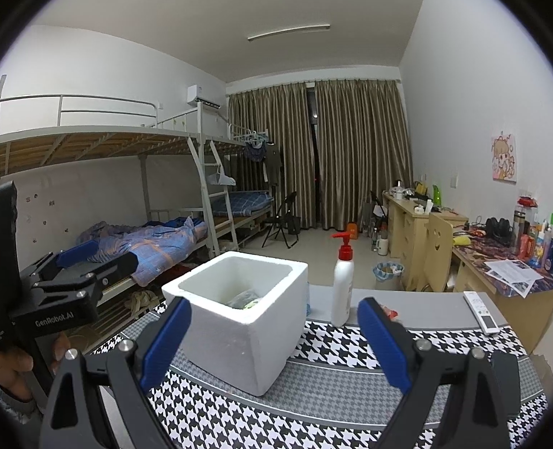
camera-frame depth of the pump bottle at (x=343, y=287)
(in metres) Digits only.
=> 0.40
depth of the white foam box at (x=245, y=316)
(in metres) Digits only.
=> 0.23
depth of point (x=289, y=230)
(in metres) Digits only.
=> 3.61
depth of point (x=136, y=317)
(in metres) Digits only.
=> 1.41
